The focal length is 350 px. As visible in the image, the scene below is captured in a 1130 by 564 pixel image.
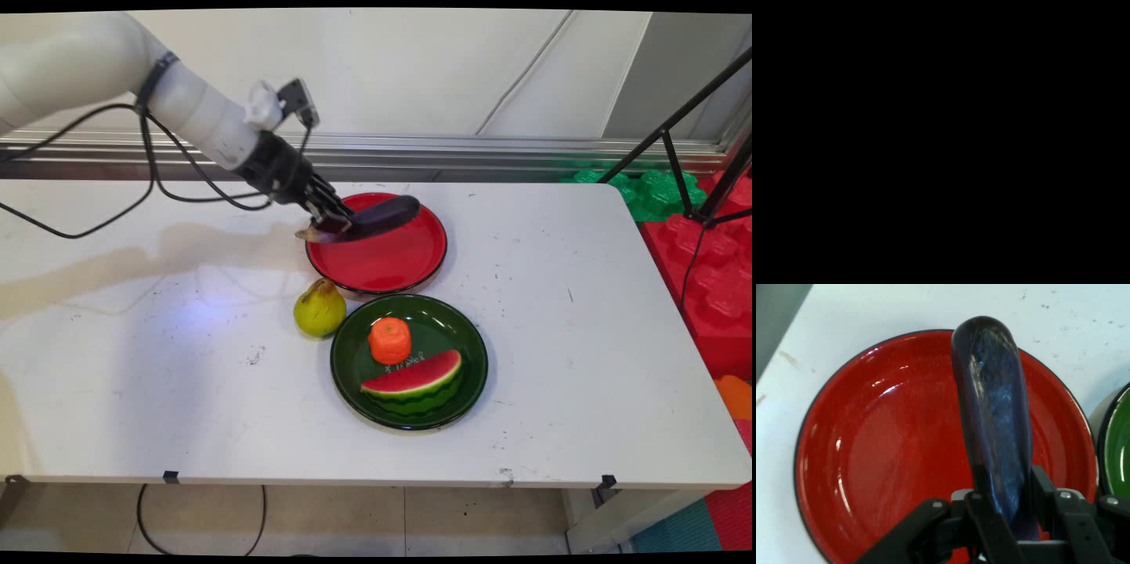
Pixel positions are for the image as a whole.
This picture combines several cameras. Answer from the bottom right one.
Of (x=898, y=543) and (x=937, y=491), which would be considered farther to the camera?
(x=937, y=491)

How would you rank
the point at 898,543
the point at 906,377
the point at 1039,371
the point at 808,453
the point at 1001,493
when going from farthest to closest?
the point at 906,377 > the point at 1039,371 > the point at 808,453 > the point at 1001,493 > the point at 898,543

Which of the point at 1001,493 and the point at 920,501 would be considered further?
the point at 920,501

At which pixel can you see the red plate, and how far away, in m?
(884,459), 0.314 m

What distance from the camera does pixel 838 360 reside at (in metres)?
0.357

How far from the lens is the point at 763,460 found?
315mm

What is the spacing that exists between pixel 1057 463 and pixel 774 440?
0.829ft

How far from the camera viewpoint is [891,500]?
299 millimetres

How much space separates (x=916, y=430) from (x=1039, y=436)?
0.113m

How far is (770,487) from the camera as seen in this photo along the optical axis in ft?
1.001

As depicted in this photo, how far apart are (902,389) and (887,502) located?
108 mm

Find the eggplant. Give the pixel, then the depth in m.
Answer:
[995,424], 0.169 m

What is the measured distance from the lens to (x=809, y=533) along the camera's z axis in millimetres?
259

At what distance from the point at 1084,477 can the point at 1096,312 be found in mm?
201

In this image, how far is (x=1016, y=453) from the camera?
0.561 ft

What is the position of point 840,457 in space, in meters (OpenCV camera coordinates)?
(-0.089, 0.030, 0.310)

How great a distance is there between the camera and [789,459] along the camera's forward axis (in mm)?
315

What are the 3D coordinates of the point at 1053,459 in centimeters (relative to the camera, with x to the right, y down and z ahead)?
(9.7, 3.1, 31.1)

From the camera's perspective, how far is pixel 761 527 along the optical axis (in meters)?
0.292
